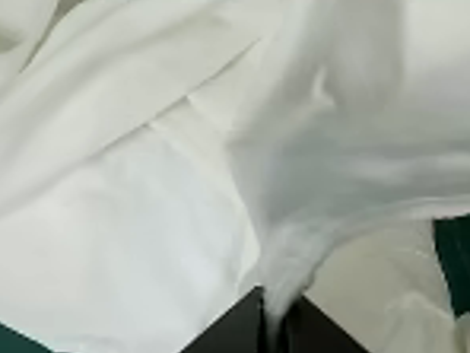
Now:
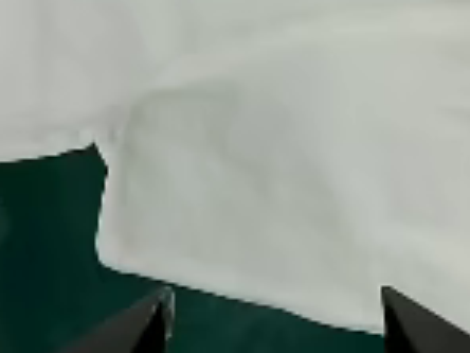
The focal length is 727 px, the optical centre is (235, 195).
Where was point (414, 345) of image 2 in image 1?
on the gripper
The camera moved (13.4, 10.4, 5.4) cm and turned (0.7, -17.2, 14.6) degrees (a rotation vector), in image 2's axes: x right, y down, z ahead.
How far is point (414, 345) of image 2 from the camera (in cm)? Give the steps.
Match in image 1: it moves with the camera, so can't triangulate
Depth by eye ≈ 13.6 cm
